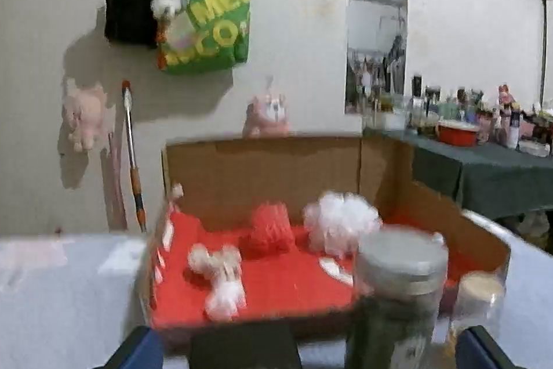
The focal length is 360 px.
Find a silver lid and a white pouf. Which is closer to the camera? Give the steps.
Silver lid: at (401, 256), depth: about 19.3 cm
White pouf: at (341, 220), depth: about 43.5 cm
Comparison: 19.3 < 43.5
Closer: silver lid
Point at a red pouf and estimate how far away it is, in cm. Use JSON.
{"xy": [270, 228], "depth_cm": 42.8}
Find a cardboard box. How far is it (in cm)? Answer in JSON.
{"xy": [446, 220], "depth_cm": 43.8}
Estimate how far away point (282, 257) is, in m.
0.443
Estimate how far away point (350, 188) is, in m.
0.539
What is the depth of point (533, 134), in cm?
143.9
